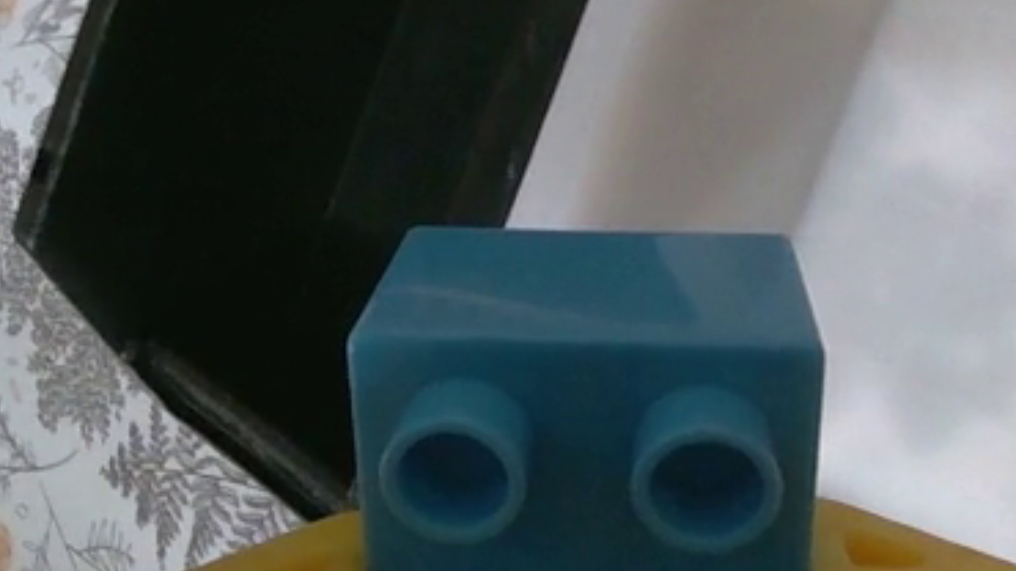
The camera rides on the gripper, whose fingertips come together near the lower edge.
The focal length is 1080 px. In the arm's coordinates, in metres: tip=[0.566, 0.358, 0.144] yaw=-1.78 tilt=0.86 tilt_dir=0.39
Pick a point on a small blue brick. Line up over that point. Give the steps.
Small blue brick: pixel (589, 410)
Spot straight below the gripper: (581, 555)
Error right in the image ≈ 0.015 m
Error up in the image ≈ 0.012 m
Image right, in the arm's axes = (cos(yaw), sin(yaw)) = (cos(-1.78), sin(-1.78)) = (-0.208, -0.978)
Image up, in the arm's axes = (-sin(yaw), cos(yaw)) = (0.978, -0.208)
Move = error right × image right + error up × image up = 0.015 × (-0.208, -0.978) + 0.012 × (0.978, -0.208) = (0.009, -0.017) m
Target = tip + move = (0.566, 0.358) + (0.009, -0.017) = (0.575, 0.341) m
Length of the move = √(0.009² + (-0.017)²) = 0.019 m
Lined up before the move (within 0.02 m)? 0.019 < 0.02, so yes
